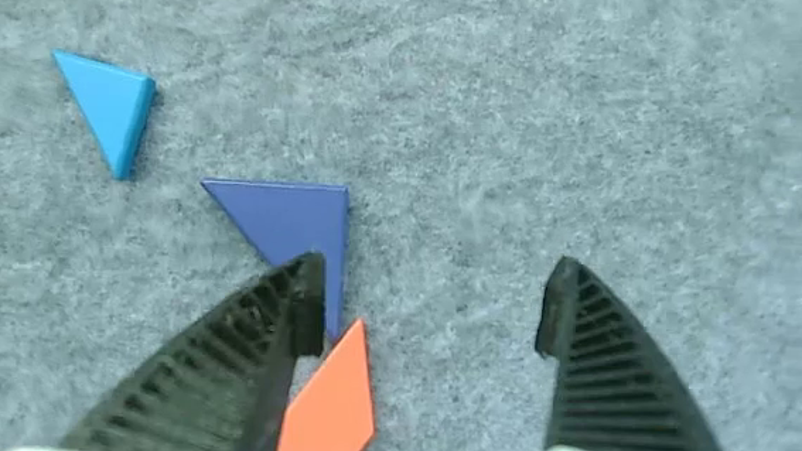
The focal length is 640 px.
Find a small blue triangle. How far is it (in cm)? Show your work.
Pixel: (115, 95)
Opposite edges: (83, 117), (153, 82)
Apparent size = √((153 − 83)² + (117 − 82)²) = 78 px
True size ≈ 2.4 cm
Depth = focal length × true size / apparent size = 640 × 2.4 / 78 = 19.7 cm
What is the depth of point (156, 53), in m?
0.215
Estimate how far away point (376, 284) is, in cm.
20.6
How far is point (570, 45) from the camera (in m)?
0.212
